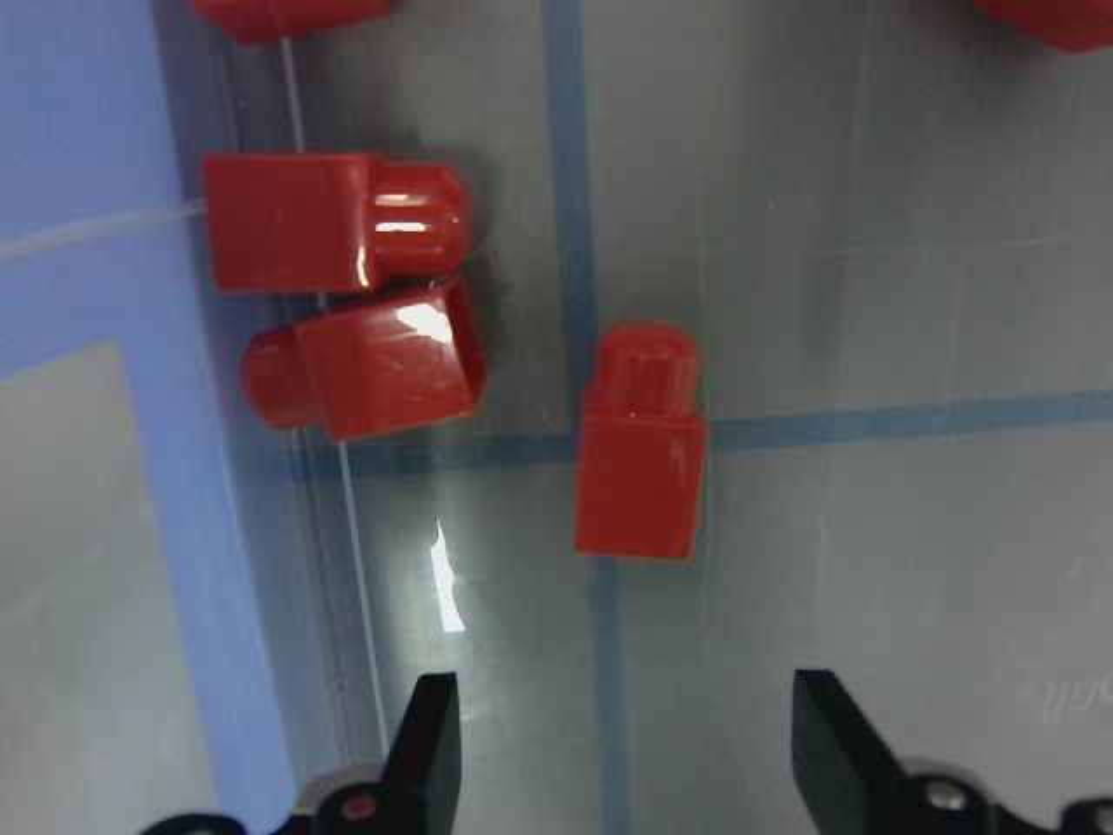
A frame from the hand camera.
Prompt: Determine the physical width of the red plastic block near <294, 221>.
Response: 0.030 m

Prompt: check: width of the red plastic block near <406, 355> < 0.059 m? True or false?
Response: True

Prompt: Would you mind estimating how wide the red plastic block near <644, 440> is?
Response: 0.030 m

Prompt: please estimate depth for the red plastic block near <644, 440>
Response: 0.196 m

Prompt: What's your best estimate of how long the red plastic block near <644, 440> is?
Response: 0.060 m

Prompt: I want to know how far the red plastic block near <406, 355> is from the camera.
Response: 0.190 m

